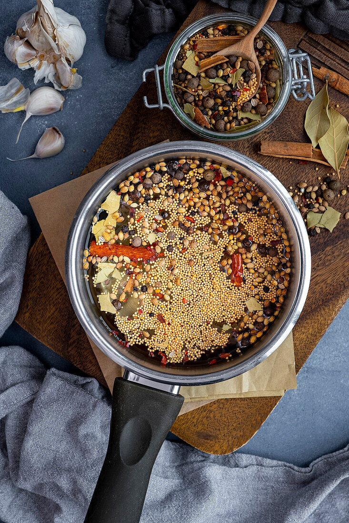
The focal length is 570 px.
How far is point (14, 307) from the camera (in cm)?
42.7
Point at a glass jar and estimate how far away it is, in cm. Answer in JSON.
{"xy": [281, 56], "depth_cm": 39.4}
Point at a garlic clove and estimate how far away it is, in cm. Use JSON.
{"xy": [47, 145], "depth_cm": 44.6}
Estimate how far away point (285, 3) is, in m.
0.398
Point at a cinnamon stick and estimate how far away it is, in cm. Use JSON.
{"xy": [295, 151], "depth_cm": 40.2}
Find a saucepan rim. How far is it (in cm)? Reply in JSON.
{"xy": [79, 282], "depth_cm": 39.2}
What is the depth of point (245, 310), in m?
0.416
